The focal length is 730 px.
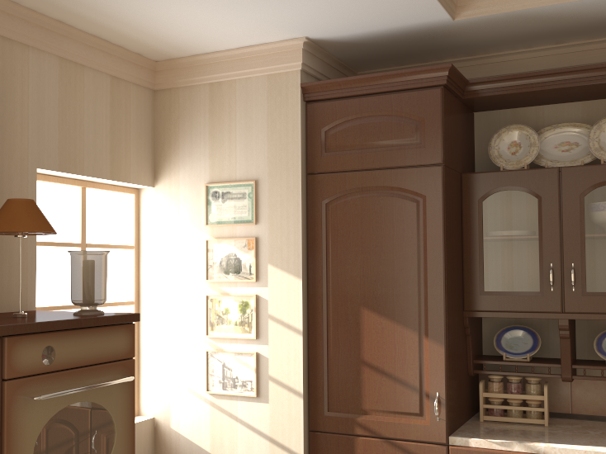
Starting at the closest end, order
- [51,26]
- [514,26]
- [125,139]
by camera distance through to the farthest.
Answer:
1. [51,26]
2. [514,26]
3. [125,139]

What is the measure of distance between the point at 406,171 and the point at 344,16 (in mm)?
665

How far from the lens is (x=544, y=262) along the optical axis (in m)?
3.07

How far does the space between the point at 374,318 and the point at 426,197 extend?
0.54 m

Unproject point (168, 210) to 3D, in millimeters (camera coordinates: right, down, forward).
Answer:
(-641, -77, 3474)

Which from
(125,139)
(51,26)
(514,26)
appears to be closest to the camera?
(51,26)

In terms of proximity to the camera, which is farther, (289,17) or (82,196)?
(82,196)

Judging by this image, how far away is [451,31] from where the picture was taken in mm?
3141

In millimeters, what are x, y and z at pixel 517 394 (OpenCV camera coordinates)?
(914, 718, 3158)

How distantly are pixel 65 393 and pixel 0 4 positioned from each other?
1456 mm

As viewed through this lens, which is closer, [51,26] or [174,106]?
[51,26]

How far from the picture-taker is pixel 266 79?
3.29m

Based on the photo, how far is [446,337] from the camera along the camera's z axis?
2.93 metres

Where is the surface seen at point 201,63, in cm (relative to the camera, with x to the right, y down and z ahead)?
(-47, -76, 341)

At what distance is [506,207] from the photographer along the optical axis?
3.15 meters

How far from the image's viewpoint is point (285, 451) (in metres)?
3.15

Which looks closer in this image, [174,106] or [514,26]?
[514,26]

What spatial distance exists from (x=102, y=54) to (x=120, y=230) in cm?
87

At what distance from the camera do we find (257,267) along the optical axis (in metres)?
3.26

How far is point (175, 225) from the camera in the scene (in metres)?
3.45

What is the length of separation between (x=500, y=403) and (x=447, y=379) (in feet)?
1.43

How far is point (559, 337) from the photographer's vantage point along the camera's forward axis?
3.32 meters

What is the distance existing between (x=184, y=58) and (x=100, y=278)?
136cm
